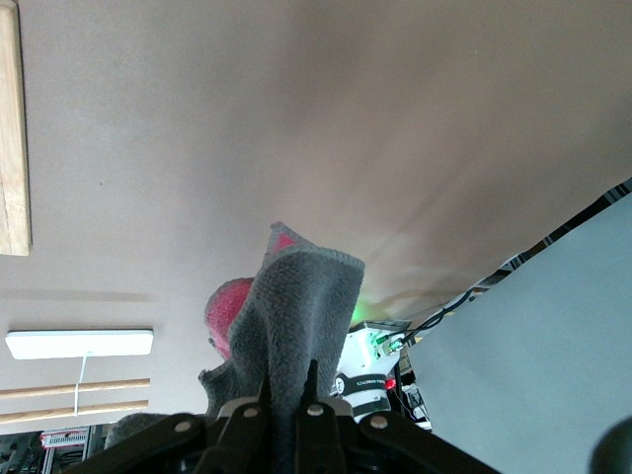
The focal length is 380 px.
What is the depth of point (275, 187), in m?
0.504
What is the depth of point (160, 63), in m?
0.346
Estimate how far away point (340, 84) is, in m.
0.401
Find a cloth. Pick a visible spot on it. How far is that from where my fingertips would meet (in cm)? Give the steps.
Where the fingertips would meet: at (293, 377), depth ~ 16.4 cm
Cloth: at (292, 318), depth ~ 13.5 cm
Forward = object depth - fingertip depth = 13.5 - 16.4 = -2.9 cm
Right of the fingertips ~ 0.2 cm
Down from the fingertips ~ -3.2 cm
Straight-line distance = sqrt(forward**2 + right**2 + down**2) = sqrt((-2.9)**2 + 0.2**2 + (-3.2)**2) = 4.3 cm
